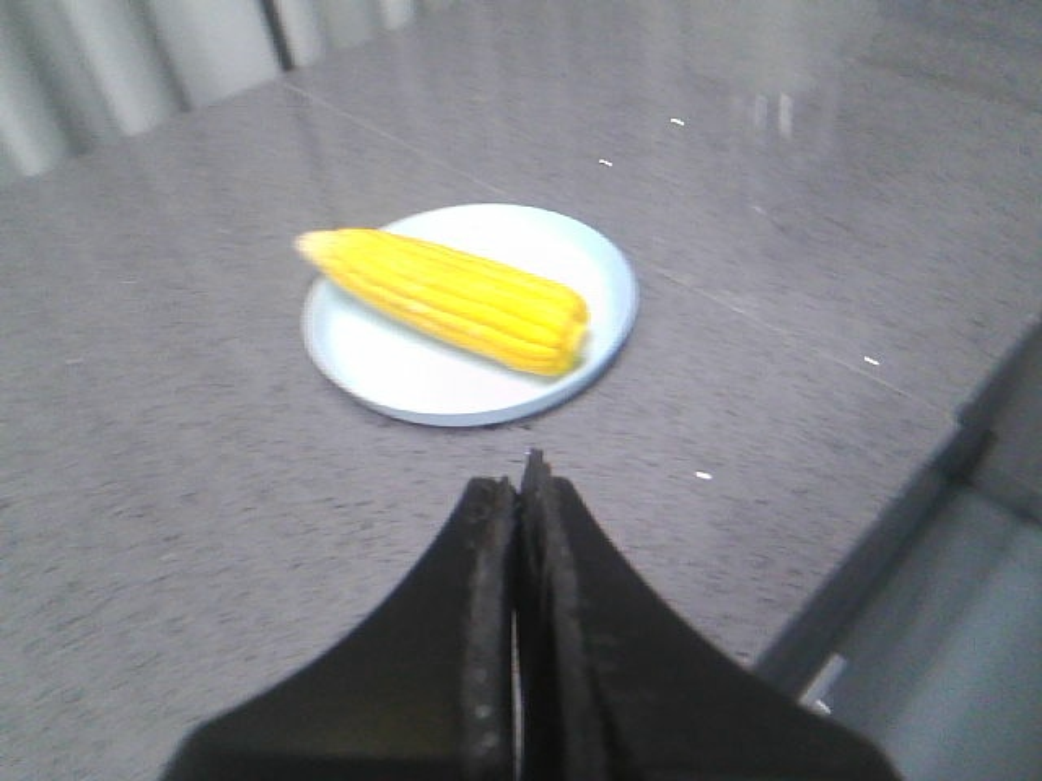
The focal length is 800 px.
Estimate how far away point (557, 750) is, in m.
0.07
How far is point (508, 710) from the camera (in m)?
0.07
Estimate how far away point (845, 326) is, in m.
0.43
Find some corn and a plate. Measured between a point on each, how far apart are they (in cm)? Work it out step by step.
Corn: pixel (518, 318), depth ≈ 39.4 cm
Plate: pixel (414, 378), depth ≈ 42.3 cm
Offset in the image plane ≈ 6.3 cm
Depth offset = 42.3 - 39.4 = 2.9 cm
Total distance = sqrt(offset in the image plane^2 + depth offset^2) = sqrt(6.3^2 + 2.9^2) = 6.9 cm
